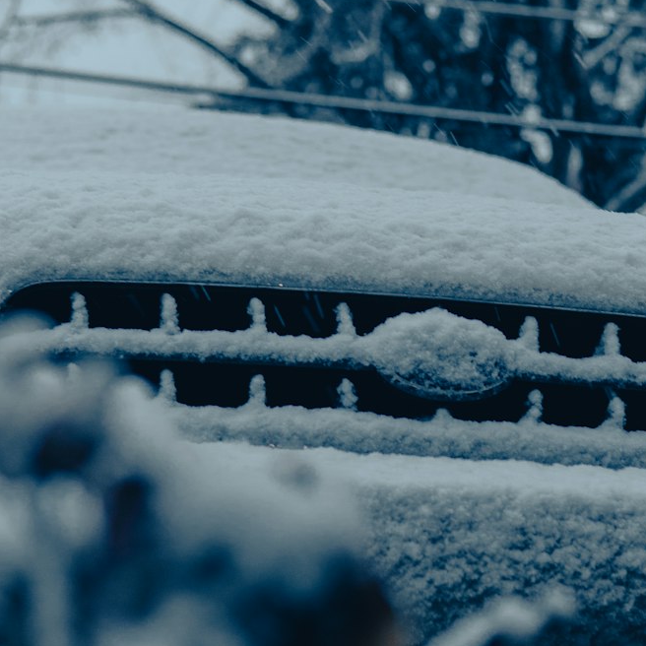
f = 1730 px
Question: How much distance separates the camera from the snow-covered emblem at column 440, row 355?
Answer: Looks like 1552 mm.

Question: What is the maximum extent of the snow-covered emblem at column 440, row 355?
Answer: That's around 135 mm.

